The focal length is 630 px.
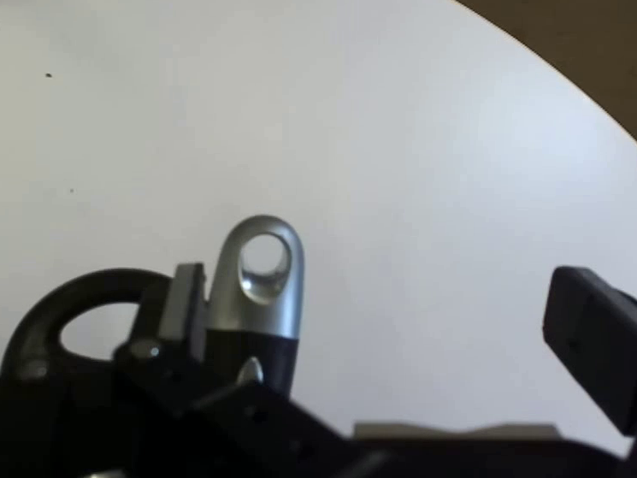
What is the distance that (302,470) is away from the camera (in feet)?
0.273

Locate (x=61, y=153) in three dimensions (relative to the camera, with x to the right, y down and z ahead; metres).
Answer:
(-0.141, -0.047, 0.332)

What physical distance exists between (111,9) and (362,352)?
0.807ft

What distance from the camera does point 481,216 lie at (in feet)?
1.269

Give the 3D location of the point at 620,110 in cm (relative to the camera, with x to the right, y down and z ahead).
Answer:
(64.9, -28.0, 142.7)

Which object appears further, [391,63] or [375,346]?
[391,63]

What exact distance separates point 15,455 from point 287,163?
28.8 centimetres

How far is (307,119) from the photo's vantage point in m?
0.373

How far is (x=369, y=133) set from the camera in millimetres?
381

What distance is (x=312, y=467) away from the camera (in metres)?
0.084

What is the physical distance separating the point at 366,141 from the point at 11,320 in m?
0.221

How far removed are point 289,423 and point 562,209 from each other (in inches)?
13.71

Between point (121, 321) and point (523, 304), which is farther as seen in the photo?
point (523, 304)

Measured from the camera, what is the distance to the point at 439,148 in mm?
390

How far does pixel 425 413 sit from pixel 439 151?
0.153 metres

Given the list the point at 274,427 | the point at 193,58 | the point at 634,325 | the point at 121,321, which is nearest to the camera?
the point at 274,427

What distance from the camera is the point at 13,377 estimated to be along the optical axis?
10.2 centimetres

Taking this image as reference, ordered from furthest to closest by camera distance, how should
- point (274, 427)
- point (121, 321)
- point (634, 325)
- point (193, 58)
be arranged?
point (193, 58)
point (121, 321)
point (634, 325)
point (274, 427)

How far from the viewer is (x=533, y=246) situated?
15.37 inches

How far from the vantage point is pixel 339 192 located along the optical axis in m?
0.367

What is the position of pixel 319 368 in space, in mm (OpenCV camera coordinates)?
(0, 70, 342)

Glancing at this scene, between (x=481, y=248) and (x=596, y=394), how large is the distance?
240 millimetres

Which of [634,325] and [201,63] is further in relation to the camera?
[201,63]
